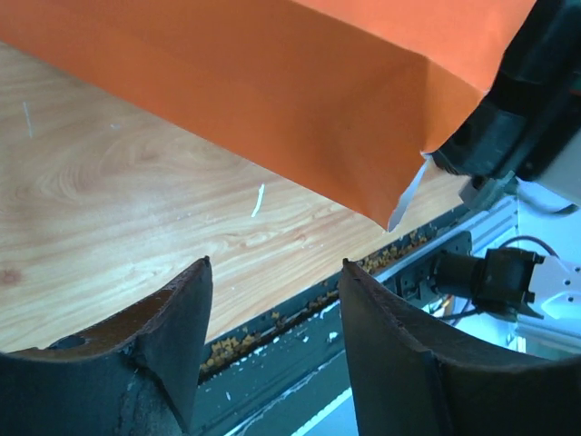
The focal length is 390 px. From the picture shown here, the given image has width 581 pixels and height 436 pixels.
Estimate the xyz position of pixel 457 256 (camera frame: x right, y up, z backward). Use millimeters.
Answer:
(239, -55, -568)

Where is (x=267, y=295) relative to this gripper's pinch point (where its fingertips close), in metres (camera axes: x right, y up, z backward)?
(-0.018, -0.059, -0.245)

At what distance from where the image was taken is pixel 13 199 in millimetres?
249

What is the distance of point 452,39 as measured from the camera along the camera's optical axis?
9.0 cm

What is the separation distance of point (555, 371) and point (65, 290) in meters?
0.30

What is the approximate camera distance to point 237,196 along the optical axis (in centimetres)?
36.1

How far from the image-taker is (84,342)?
0.235 feet

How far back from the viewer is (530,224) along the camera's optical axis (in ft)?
2.56

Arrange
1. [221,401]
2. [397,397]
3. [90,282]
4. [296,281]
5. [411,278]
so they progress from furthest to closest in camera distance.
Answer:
[411,278] → [296,281] → [221,401] → [90,282] → [397,397]

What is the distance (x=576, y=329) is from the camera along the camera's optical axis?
706mm

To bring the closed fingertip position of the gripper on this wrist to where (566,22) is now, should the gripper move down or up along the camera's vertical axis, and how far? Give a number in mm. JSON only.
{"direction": "up", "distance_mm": 66}

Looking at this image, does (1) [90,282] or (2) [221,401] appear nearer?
(1) [90,282]

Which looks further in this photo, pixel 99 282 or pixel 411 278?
pixel 411 278

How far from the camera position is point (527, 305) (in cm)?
46.5

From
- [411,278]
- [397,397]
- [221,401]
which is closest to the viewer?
[397,397]

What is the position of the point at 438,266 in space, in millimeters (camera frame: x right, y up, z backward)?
(214, -71, -576)

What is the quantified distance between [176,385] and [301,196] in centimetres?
32.8

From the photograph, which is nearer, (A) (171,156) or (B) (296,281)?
(A) (171,156)

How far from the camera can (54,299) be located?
0.884 ft

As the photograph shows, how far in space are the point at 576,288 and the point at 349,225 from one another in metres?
0.26

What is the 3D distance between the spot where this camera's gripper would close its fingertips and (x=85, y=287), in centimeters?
20.0

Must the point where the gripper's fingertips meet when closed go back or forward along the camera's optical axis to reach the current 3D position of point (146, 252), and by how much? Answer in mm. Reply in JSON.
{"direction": "forward", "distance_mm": 161}

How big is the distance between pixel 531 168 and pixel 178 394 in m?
0.12

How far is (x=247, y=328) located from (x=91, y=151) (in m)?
0.22

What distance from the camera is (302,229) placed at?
418mm

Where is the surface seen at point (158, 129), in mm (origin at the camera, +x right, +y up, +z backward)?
(-105, 70, -308)

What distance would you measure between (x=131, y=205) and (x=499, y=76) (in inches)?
10.22
